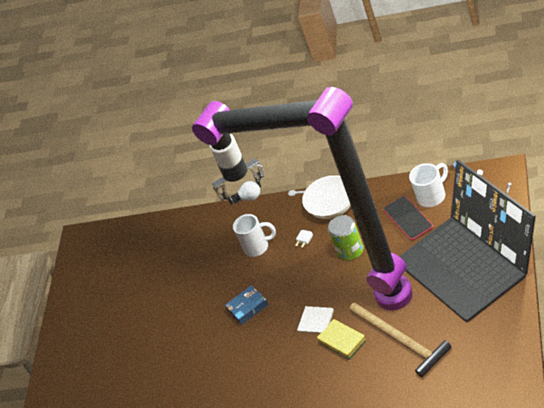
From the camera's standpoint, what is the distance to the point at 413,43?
17.327ft

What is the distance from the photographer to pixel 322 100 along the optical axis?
3128mm

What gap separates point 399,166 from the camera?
191.48 inches

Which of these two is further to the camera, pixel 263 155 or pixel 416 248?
pixel 263 155

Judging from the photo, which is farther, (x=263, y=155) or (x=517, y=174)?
(x=263, y=155)

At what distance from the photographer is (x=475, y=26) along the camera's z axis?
524.4 centimetres

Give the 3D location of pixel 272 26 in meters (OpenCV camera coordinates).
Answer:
(0.002, -0.718, 5.601)

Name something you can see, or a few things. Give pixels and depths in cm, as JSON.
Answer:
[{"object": "phone", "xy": [408, 218], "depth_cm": 379.7}, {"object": "laptop", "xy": [474, 246], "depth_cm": 365.5}]

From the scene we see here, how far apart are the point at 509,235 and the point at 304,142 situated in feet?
5.392

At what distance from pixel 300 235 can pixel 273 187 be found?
1.128m

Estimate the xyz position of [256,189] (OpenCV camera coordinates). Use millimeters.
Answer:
(-41, -39, 3627)

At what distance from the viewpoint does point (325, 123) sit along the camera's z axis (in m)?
3.125

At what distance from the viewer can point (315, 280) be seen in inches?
147.71

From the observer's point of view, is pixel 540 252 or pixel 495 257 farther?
pixel 540 252

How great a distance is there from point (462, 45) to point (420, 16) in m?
0.267

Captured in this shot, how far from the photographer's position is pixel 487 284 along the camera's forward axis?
11.673 ft

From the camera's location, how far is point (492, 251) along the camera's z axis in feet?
11.903

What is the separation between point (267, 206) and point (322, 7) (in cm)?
147.2
